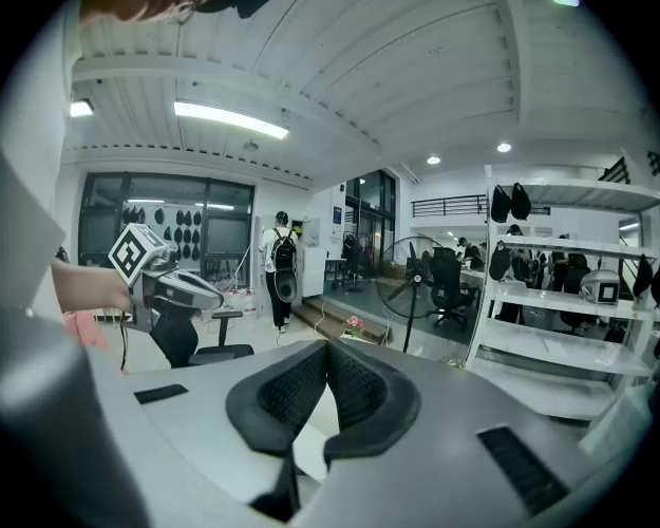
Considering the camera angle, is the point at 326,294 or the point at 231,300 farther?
the point at 326,294

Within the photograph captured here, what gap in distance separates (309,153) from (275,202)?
3.902 feet

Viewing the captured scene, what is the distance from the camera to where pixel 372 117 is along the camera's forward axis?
149.4cm

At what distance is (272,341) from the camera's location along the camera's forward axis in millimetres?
2037

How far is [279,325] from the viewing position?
7.956ft

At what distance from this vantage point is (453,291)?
173.4 cm

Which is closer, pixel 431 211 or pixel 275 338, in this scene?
pixel 275 338

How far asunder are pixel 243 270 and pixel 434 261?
3.297m

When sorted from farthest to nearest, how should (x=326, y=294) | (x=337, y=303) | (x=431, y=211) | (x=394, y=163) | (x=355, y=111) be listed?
(x=431, y=211), (x=326, y=294), (x=337, y=303), (x=394, y=163), (x=355, y=111)

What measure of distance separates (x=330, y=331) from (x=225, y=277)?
2215mm

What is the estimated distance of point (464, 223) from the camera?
4.599 meters

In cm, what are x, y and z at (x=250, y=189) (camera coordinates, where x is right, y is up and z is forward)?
(-163.6, 153.1, 291.5)

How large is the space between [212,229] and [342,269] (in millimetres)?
3093

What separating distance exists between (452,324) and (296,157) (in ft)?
11.945

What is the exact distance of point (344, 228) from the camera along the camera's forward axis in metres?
4.398

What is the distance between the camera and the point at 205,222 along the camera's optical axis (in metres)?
2.450

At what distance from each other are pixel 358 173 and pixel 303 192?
1.386 metres

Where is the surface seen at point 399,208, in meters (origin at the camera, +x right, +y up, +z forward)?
(2.635, 2.088, 5.560)

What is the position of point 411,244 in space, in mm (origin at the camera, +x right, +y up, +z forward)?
(770, 183, 1410)

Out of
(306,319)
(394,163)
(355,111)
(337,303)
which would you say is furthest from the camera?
(337,303)

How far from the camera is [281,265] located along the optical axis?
86.93 inches

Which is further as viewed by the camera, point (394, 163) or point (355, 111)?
point (394, 163)

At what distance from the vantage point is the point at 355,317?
86.9 centimetres
